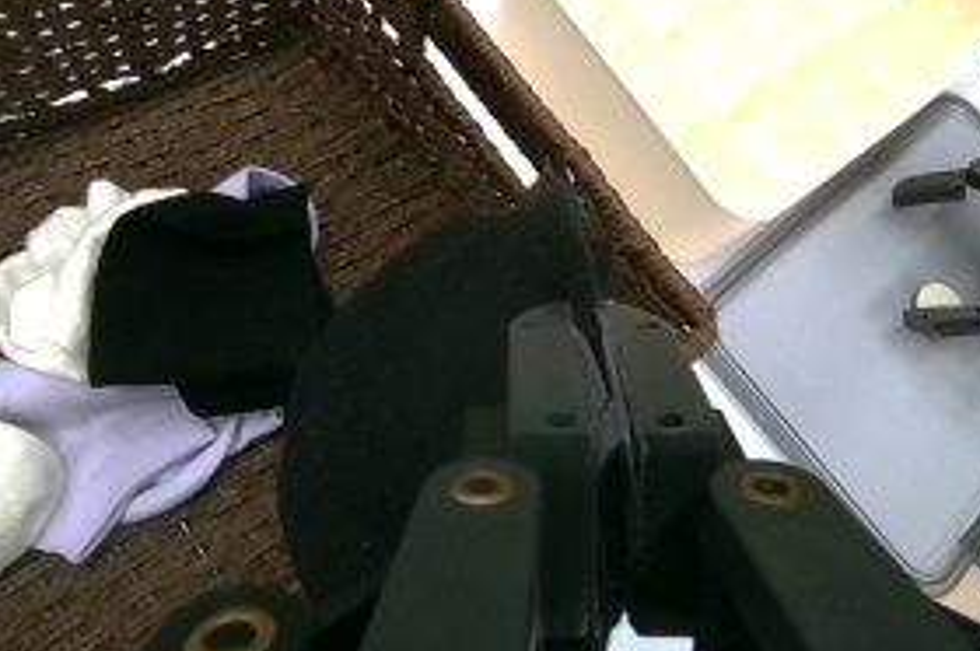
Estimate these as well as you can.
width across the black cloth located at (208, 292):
0.084 meters
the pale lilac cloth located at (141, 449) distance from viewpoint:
0.301 meters
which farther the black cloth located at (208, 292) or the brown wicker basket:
the brown wicker basket
